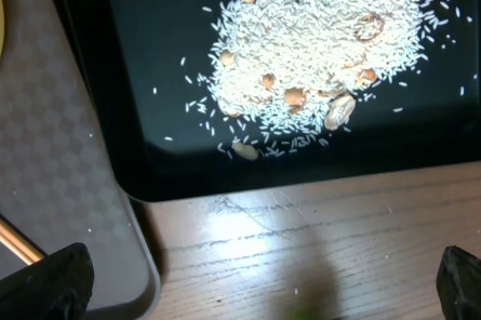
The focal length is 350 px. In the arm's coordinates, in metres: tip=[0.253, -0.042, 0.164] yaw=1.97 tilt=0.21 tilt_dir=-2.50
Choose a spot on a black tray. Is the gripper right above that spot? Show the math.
Black tray: pixel (135, 26)
Spot straight below the gripper: (273, 141)
Offset right in the picture ≈ -0.099 m
Offset up in the picture ≈ 0.082 m
Picture right, in the arm's axes = (cos(yaw), sin(yaw)) = (cos(1.97), sin(1.97)) = (-0.389, 0.921)
Picture up, in the arm's axes = (-sin(yaw), cos(yaw)) = (-0.921, -0.389)
Move = offset right × picture right + offset up × picture up = -0.099 × (-0.389, 0.921) + 0.082 × (-0.921, -0.389) = (-0.037, -0.123) m
Target = tip + move = (0.253, -0.042) + (-0.037, -0.123) = (0.216, -0.165) m
Distance to move = √((-0.037)² + (-0.123)²) = 0.128 m
Lined up (within 0.02 m)? 0.128 ≥ 0.02, so no
